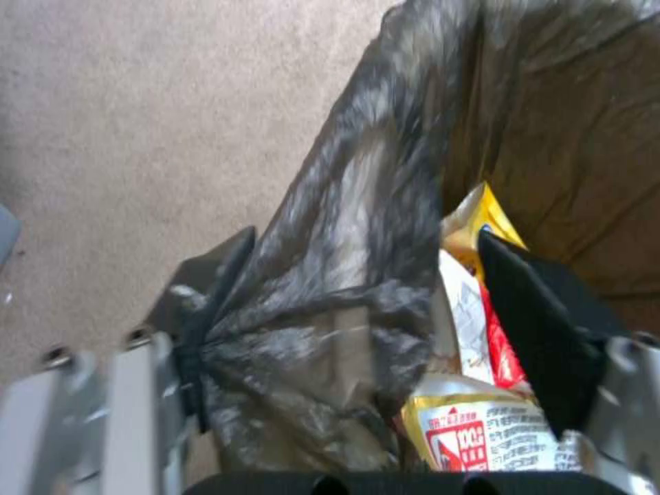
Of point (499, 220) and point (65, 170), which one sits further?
point (65, 170)

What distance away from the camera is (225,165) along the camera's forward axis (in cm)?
38.1

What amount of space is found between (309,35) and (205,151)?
0.198 m

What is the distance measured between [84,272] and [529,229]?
1.271 feet

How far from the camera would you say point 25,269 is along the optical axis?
12.40 inches

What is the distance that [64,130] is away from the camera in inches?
14.16

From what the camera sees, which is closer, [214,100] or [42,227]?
[42,227]

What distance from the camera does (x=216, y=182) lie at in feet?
1.221

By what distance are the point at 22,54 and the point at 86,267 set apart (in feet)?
0.708

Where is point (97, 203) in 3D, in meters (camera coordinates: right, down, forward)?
(-0.235, -0.036, 0.343)

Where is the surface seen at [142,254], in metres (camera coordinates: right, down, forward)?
(-0.185, 0.002, 0.335)

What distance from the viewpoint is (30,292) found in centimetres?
30.9

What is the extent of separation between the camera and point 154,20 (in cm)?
42.4

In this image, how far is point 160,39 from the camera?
1.367ft

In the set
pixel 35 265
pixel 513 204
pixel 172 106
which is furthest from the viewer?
pixel 172 106

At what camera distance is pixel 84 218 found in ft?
1.106

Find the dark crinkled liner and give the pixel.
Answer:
(344,275)

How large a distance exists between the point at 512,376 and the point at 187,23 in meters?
0.463
